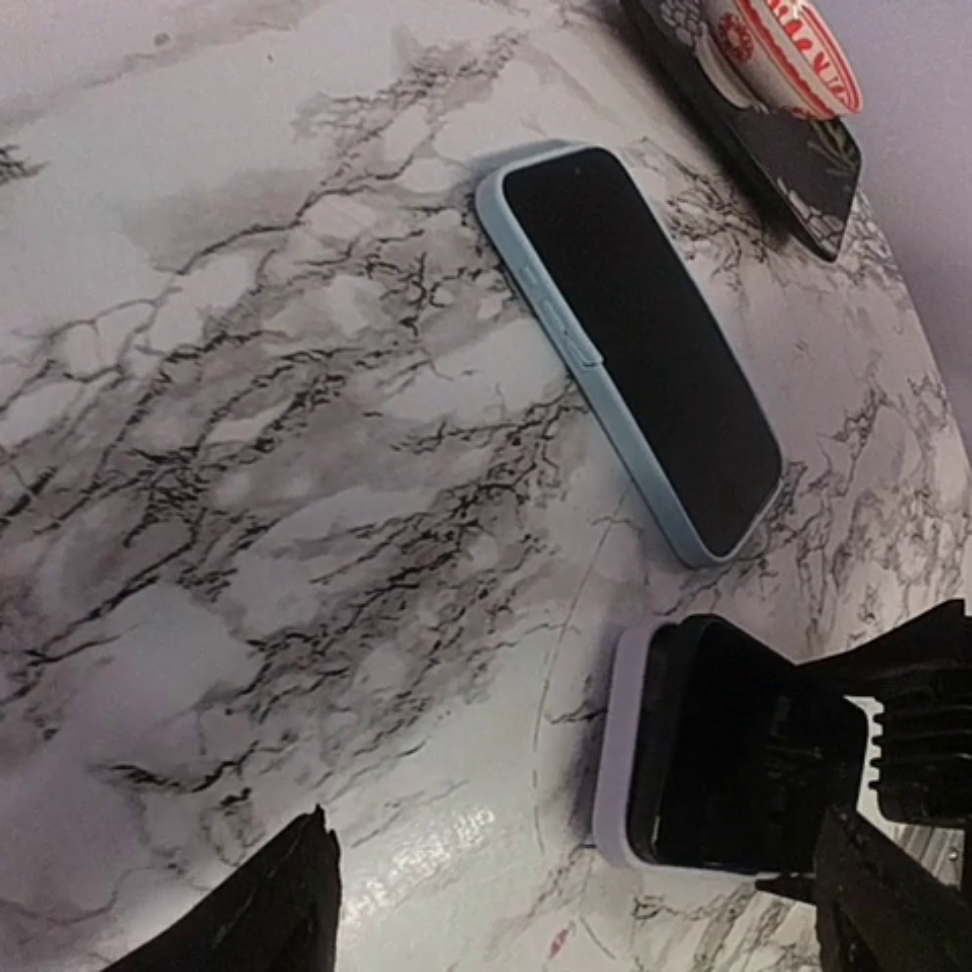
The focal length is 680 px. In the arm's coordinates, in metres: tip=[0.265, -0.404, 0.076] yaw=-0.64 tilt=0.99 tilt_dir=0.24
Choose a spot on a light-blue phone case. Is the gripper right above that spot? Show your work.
Light-blue phone case: pixel (628, 343)
Where the gripper would land: (367, 794)
Offset right in the picture ≈ 0.075 m
Offset up in the picture ≈ 0.131 m
Picture right, in the arm's axes = (cos(yaw), sin(yaw)) = (cos(-0.64), sin(-0.64)) = (0.802, -0.597)
Picture up, in the arm's axes = (-sin(yaw), cos(yaw)) = (0.597, 0.802)
Move = offset right × picture right + offset up × picture up = 0.075 × (0.802, -0.597) + 0.131 × (0.597, 0.802) = (0.138, 0.060) m
Target = tip + move = (0.265, -0.404) + (0.138, 0.060) = (0.403, -0.344) m
Length of the move = √(0.138² + 0.060²) = 0.150 m
Lined up (within 0.02 m)? 0.150 ≥ 0.02, so no
